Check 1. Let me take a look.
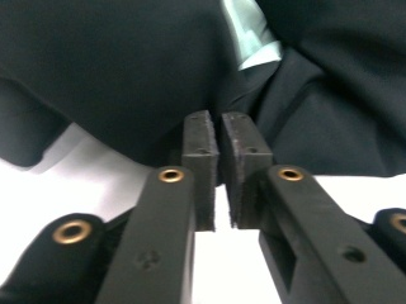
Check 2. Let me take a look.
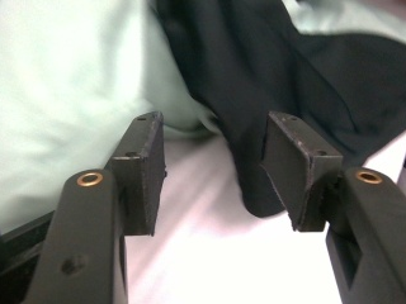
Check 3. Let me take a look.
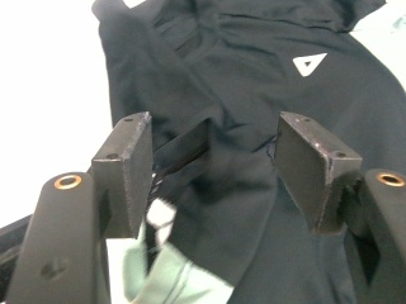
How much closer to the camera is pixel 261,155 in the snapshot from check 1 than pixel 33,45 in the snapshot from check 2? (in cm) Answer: 9.2 centimeters
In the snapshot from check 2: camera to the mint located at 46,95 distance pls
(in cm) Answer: ~16.6 centimeters
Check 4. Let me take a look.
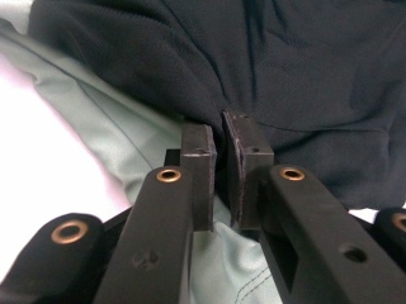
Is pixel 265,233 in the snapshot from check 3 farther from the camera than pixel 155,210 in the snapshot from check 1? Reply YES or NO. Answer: YES
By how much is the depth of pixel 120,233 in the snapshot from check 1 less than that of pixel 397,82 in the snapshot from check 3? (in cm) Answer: 19.0 centimeters
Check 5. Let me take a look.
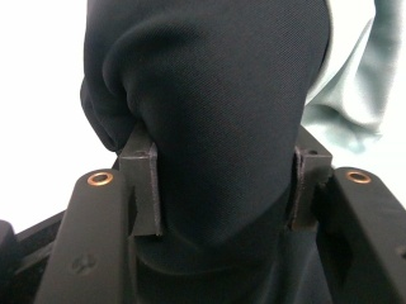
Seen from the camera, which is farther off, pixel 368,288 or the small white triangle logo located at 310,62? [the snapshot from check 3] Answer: the small white triangle logo located at 310,62
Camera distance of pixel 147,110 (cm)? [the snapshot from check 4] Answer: ~11.5 centimeters
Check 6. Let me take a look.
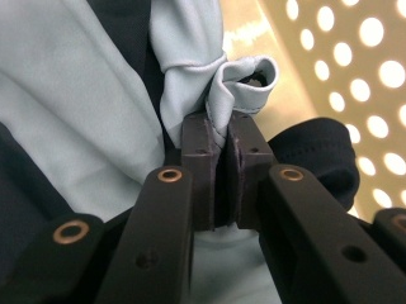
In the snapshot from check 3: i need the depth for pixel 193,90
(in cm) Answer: ~20.6 centimeters
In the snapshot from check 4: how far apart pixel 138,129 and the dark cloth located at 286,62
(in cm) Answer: ~8.8 centimeters
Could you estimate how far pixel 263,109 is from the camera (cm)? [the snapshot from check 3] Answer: ~22.3 centimeters
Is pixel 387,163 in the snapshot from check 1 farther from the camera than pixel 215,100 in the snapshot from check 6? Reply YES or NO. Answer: YES
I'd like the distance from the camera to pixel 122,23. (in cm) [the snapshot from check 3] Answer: ~22.3 centimeters
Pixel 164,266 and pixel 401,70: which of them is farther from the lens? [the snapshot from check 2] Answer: pixel 401,70
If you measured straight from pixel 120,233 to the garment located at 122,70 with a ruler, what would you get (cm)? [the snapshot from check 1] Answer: ~5.6 centimeters
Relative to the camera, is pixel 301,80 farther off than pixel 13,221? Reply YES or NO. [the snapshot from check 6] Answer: YES
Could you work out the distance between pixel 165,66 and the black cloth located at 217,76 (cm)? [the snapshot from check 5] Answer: ~1.5 centimeters
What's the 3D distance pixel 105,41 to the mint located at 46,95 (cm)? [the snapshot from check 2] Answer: ~5.2 centimeters
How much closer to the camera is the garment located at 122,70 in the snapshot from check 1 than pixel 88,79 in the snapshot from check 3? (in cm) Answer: 10.8 centimeters
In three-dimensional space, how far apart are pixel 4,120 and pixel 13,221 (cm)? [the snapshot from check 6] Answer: ~4.1 centimeters
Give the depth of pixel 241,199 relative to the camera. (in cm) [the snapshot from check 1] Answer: ~8.6 centimeters
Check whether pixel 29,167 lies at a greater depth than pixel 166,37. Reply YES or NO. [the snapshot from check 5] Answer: YES
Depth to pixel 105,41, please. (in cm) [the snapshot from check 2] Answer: ~18.1 centimeters
